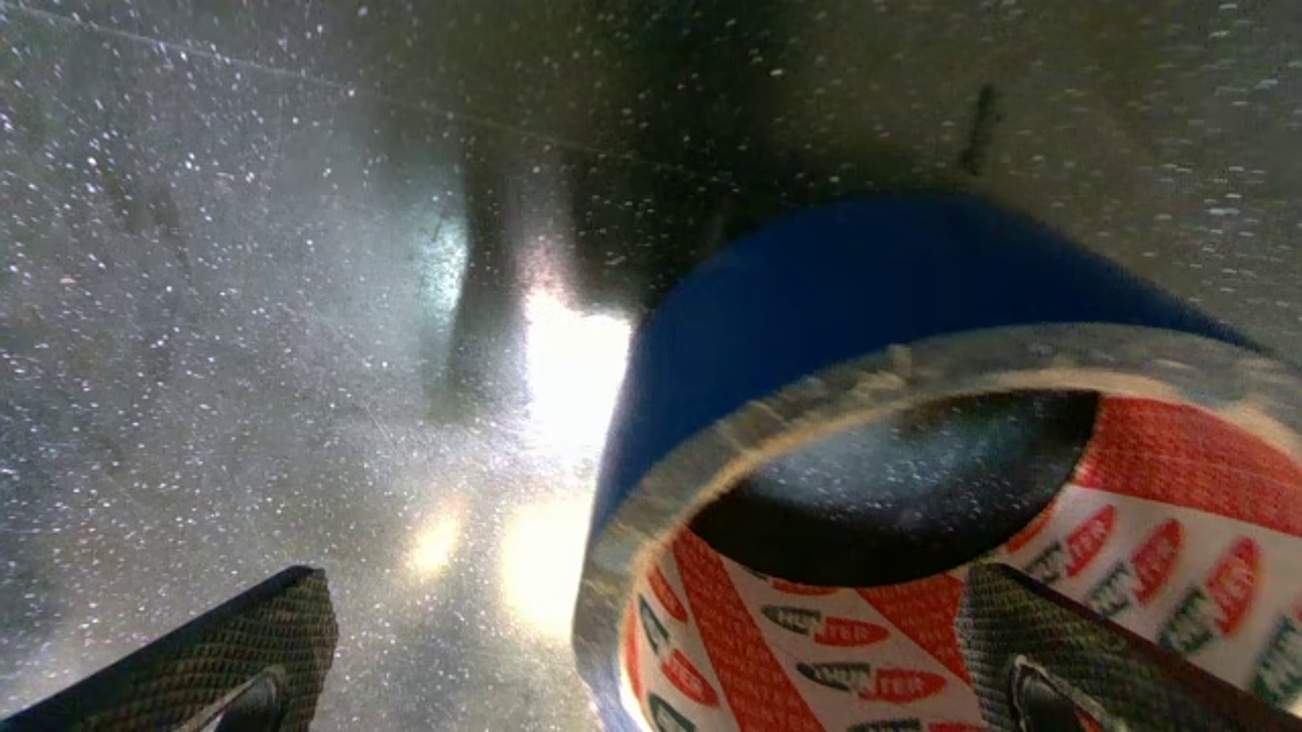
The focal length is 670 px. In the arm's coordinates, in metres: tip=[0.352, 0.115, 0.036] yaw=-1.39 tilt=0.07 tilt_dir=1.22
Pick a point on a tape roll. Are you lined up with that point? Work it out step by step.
Tape roll: at (916, 301)
Going straight down, the gripper lands at: (649, 576)
Offset right in the image ≈ 0.025 m
Offset up in the image ≈ 0.049 m
Image right, in the arm's axes = (cos(yaw), sin(yaw)) = (cos(-1.39), sin(-1.39)) = (0.180, -0.984)
Image up, in the arm's axes = (-sin(yaw), cos(yaw)) = (0.984, 0.180)
Move = offset right × image right + offset up × image up = 0.025 × (0.180, -0.984) + 0.049 × (0.984, 0.180) = (0.053, -0.016) m
New position = tip + move = (0.352, 0.115) + (0.053, -0.016) = (0.405, 0.099) m
Distance to move = √(0.053² + (-0.016)²) = 0.055 m
Lined up (within 0.02 m)? 0.055 ≥ 0.02, so no
